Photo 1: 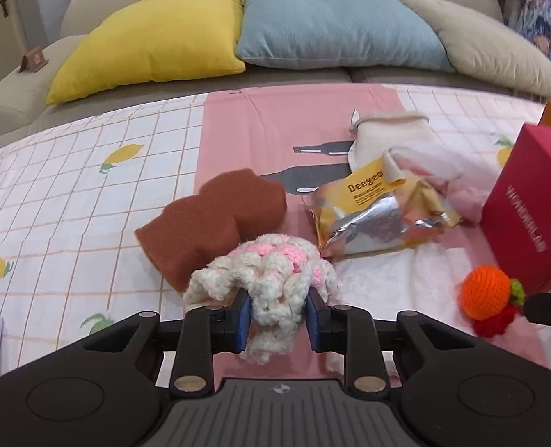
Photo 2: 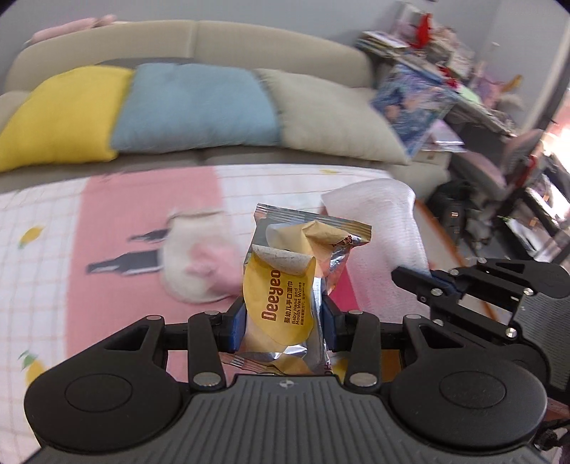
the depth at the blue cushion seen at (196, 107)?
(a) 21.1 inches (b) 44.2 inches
(a)
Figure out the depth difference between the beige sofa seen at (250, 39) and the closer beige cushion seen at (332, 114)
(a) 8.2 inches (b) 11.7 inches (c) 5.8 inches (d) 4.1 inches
(b)
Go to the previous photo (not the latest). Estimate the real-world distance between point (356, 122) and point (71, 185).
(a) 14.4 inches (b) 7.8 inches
(a)
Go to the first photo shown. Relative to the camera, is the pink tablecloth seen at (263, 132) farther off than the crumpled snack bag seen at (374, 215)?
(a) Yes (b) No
(a)
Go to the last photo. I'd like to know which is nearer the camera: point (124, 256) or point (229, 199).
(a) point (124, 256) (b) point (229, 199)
(a)
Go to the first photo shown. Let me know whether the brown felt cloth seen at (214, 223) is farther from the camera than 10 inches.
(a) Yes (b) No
(b)
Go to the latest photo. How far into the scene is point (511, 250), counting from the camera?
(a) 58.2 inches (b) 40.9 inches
(a)
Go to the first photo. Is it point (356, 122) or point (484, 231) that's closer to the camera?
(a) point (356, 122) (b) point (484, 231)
(b)
